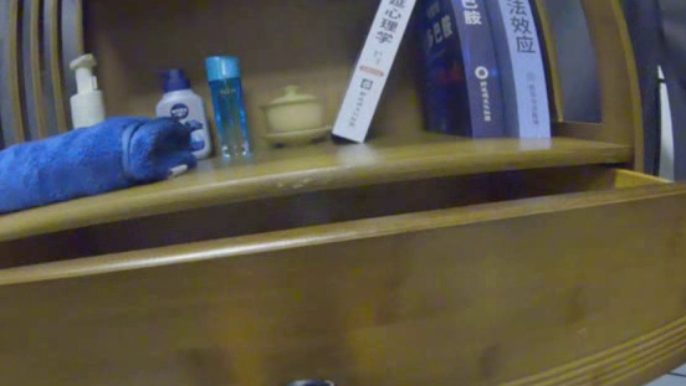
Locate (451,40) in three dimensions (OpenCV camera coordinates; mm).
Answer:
(109, -178, 372)

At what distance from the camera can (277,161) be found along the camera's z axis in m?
0.314

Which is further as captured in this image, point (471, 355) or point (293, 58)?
point (293, 58)

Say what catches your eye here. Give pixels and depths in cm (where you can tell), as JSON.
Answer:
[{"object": "rolled blue towel", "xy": [83, 160], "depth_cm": 25.0}, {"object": "countertop", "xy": [308, 163]}, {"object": "little lidded cup", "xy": [295, 116], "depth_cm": 46.5}, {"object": "pump bottle", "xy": [83, 93], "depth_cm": 41.7}, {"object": "small white bottle", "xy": [183, 107], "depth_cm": 47.1}]

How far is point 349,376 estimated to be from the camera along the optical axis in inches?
5.55

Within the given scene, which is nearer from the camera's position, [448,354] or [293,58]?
[448,354]

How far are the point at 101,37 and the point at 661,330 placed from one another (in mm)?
723

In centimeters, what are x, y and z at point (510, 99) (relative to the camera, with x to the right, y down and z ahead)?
(15.3, -10.3, 34.7)

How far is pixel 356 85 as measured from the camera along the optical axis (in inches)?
15.94

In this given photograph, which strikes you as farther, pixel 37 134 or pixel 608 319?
pixel 37 134

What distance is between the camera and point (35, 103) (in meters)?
0.350

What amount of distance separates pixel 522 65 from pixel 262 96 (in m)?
0.353

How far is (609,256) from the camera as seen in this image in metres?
0.152

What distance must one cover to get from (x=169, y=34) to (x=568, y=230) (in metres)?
0.572

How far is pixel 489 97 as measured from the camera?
0.363 metres

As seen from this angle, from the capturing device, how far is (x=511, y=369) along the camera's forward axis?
15.2cm

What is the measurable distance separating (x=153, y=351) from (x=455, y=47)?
383 millimetres

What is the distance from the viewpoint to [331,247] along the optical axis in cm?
13.2
